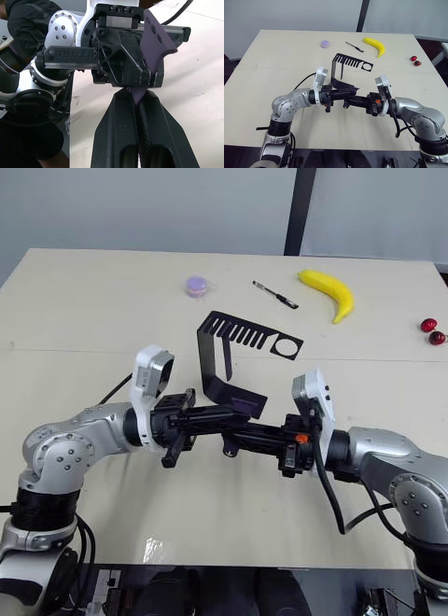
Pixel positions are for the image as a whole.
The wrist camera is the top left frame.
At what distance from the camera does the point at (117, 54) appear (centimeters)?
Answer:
about 8.9 cm
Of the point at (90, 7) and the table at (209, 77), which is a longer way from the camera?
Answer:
the table at (209, 77)
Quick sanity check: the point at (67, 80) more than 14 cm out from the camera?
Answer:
yes
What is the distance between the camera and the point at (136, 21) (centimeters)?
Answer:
about 13.9 cm
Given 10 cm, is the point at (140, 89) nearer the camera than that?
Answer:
yes
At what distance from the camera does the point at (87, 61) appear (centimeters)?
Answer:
about 12.6 cm
